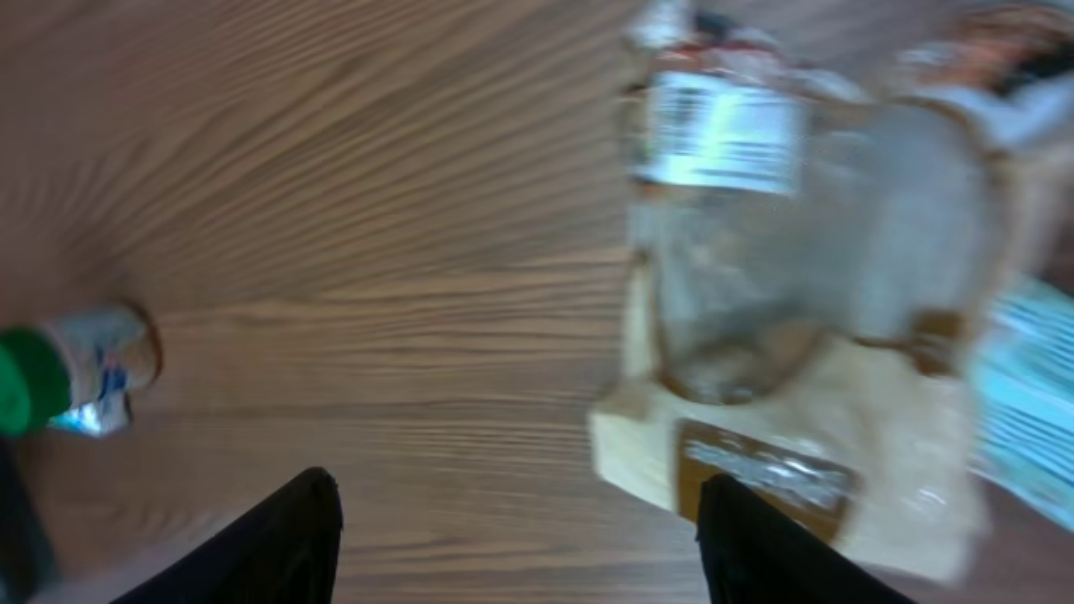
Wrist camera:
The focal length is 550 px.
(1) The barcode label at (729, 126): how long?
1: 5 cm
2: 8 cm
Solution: 1
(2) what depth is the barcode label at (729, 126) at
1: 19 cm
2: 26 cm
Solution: 1
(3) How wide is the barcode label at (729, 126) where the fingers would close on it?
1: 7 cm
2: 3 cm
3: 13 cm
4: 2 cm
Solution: 2
